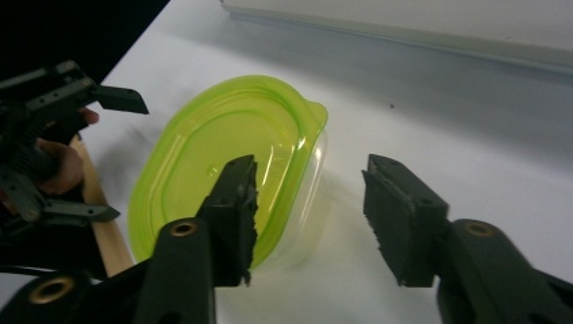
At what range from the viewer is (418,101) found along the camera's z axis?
16.6cm

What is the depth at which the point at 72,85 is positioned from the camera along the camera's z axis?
22.7 cm

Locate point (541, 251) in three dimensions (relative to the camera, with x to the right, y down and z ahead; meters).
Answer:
(0.099, 0.034, 0.113)

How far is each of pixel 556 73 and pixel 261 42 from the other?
21.5cm

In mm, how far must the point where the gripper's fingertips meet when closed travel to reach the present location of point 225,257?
46

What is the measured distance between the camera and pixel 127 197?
27.5cm

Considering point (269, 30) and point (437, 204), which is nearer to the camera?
point (437, 204)

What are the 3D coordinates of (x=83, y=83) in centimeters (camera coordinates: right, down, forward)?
(-16.0, -6.3, 23.0)

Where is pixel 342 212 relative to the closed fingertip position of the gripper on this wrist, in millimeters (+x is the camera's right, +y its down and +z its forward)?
(23, 19, 50)

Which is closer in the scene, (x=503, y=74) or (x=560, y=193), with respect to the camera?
(x=560, y=193)

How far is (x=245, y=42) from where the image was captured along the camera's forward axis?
28.8cm

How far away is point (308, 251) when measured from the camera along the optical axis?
0.535 feet

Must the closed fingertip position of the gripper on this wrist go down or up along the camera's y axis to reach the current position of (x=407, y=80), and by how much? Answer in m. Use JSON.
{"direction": "up", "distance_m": 0.058}

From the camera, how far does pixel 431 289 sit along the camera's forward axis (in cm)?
12.5

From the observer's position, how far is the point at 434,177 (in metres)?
0.14

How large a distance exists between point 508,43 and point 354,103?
8.2 cm

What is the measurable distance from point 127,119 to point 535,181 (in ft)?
1.22

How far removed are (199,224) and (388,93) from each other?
14.7cm

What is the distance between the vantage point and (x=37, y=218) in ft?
0.63

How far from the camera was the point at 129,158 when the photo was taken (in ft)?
1.00

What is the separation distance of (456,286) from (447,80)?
0.435ft

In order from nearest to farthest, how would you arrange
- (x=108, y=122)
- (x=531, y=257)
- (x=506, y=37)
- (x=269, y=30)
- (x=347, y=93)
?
(x=531, y=257), (x=506, y=37), (x=347, y=93), (x=269, y=30), (x=108, y=122)

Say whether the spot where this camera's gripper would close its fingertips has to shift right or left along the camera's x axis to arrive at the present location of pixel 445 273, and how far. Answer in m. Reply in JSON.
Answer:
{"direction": "right", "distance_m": 0.029}

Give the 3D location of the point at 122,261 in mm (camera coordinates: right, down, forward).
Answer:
(-137, 83, 246)

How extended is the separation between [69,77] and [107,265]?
0.16 m

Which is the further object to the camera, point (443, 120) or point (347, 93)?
point (347, 93)

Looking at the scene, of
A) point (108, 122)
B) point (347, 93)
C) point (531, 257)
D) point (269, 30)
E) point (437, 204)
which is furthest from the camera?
point (108, 122)
